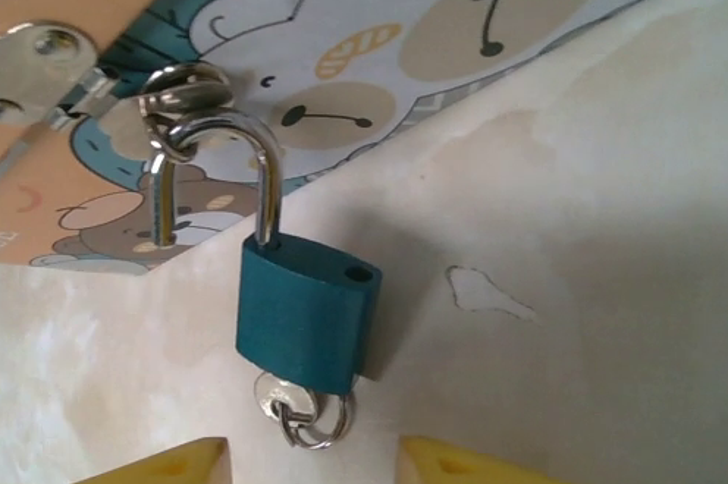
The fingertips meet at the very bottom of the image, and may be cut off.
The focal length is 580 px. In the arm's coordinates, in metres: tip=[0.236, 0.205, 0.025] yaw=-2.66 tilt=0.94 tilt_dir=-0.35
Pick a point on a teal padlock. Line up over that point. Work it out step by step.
Teal padlock: at (306, 323)
Where the gripper would land: (376, 453)
Gap right in the picture ≈ 0.000 m
Gap up in the picture ≈ 0.022 m
Picture right, in the arm's axes = (cos(yaw), sin(yaw)) = (cos(-2.66), sin(-2.66)) = (-0.886, -0.463)
Picture up, in the arm's axes = (-sin(yaw), cos(yaw)) = (0.463, -0.886)
Move = gap right × picture right + gap up × picture up = 0.000 × (-0.886, -0.463) + 0.022 × (0.463, -0.886) = (0.010, -0.019) m
Goal = tip + move = (0.236, 0.205) + (0.010, -0.019) = (0.246, 0.186) m
Distance to move = √(0.010² + (-0.019)²) = 0.021 m
Lined up to begin with (within 0.02 m)? 0.021 ≥ 0.02, so no
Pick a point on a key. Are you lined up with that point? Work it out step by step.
Key: at (291, 404)
Where the gripper would land: (376, 453)
Gap right in the picture ≈ -0.021 m
Gap up in the picture ≈ 0.008 m
Picture right, in the arm's axes = (cos(yaw), sin(yaw)) = (cos(-2.66), sin(-2.66)) = (-0.886, -0.463)
Picture up, in the arm's axes = (-sin(yaw), cos(yaw)) = (0.463, -0.886)
Move = gap right × picture right + gap up × picture up = -0.021 × (-0.886, -0.463) + 0.008 × (0.463, -0.886) = (0.022, 0.003) m
Goal = tip + move = (0.236, 0.205) + (0.022, 0.003) = (0.258, 0.208) m
Distance to move = √(0.022² + 0.003²) = 0.022 m
Lined up (within 0.02 m)? 0.022 ≥ 0.02, so no
